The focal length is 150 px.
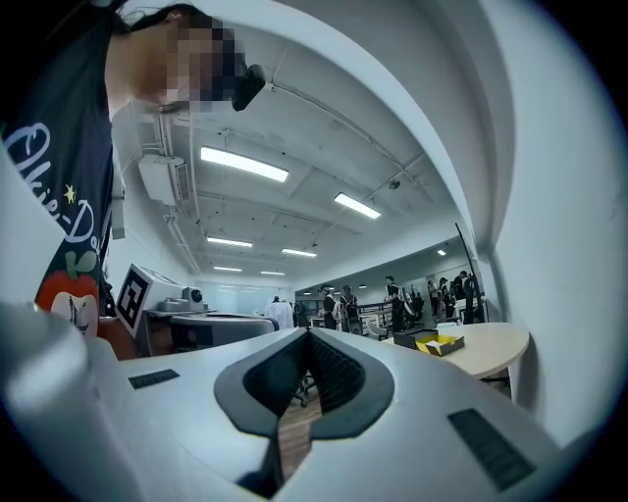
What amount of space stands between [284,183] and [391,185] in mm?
2019

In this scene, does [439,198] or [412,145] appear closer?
[412,145]

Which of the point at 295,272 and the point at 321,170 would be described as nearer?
the point at 321,170

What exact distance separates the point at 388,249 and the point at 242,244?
411.3 centimetres

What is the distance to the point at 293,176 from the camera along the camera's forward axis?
2.64 meters

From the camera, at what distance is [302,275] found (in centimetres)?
599.3

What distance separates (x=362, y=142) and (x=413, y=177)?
1.19 metres

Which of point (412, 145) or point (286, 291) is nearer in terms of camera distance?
point (412, 145)

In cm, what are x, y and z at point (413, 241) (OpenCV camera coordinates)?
(259.1, -28.5, 334.0)

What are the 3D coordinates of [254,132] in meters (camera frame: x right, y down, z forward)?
(-0.820, -1.726, 1.708)

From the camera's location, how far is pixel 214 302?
5.03 meters

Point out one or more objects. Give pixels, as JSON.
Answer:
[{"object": "yellow box", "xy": [441, 343]}]

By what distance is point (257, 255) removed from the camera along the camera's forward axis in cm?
597.1

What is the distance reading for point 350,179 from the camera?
8.256ft

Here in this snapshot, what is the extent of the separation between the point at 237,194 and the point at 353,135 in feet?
8.31

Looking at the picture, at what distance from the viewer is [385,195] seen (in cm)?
292.8

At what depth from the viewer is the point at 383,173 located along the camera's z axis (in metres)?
2.43

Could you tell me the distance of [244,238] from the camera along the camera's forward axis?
5128 mm
